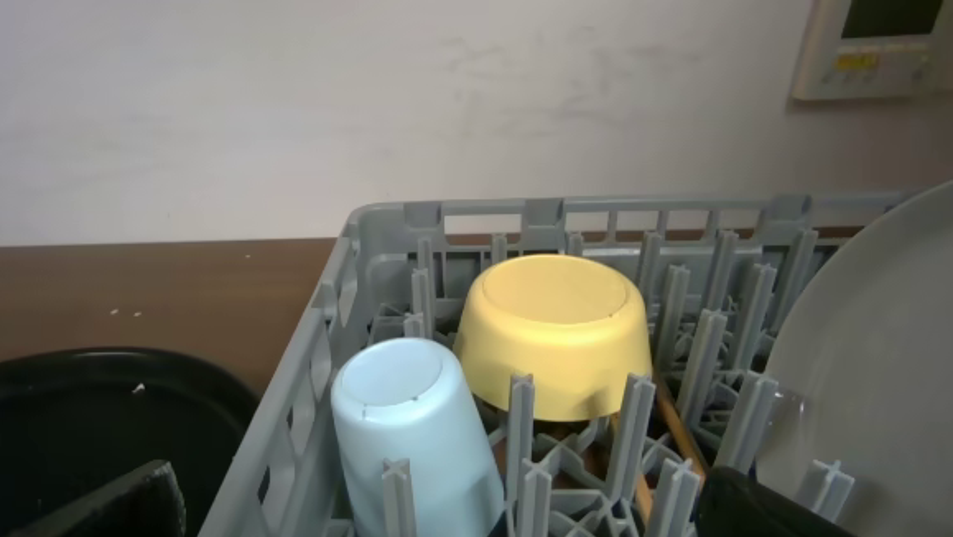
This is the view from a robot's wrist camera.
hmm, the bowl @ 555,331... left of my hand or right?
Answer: Easy: right.
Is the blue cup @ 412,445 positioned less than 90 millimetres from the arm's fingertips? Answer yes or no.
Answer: no
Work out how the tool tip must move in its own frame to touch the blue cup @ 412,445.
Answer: You'd move 0.8 centimetres left, 7.1 centimetres down and 9.6 centimetres forward.
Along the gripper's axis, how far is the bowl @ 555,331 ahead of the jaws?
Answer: Roughly 16.8 centimetres ahead of the tips.
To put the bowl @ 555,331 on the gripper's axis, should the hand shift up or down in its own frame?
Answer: In gripper coordinates, the vertical direction toward the bowl @ 555,331 is down.
